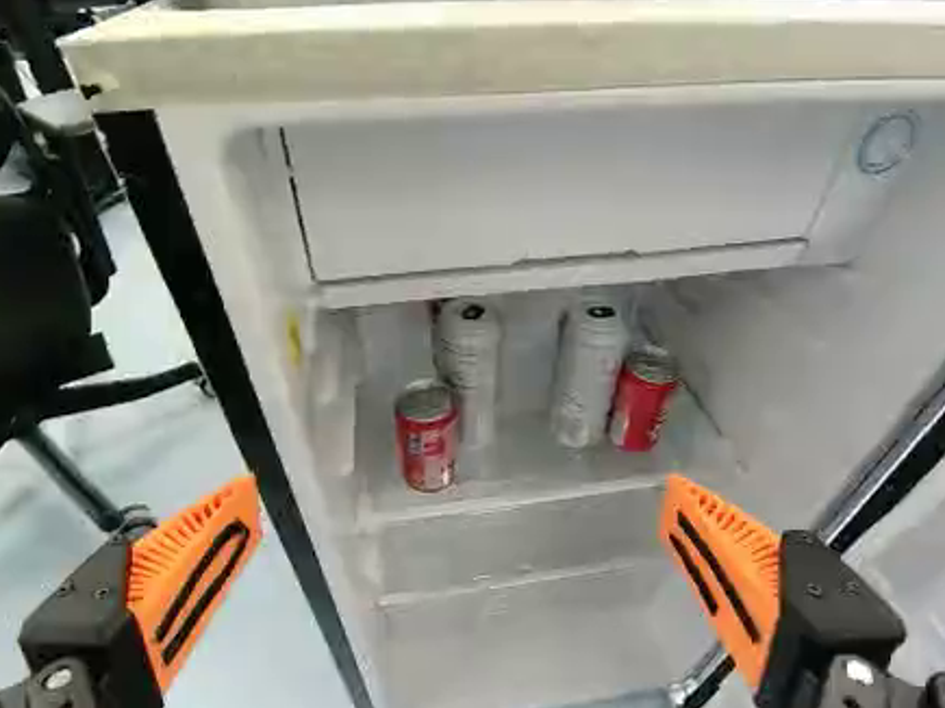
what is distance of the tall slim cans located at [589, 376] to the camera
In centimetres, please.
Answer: Approximately 48.8 centimetres.
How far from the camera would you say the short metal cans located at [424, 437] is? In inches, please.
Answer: It's roughly 18.1 inches from the lens.
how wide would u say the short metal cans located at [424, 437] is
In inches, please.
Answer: Somewhere near 2.2 inches.
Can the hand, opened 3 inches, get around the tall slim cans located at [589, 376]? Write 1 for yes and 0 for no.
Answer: 1
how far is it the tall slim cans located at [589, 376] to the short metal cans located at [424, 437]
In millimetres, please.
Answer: Roughly 165 millimetres.
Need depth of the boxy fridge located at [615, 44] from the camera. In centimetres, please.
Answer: Its depth is about 17.8 centimetres.
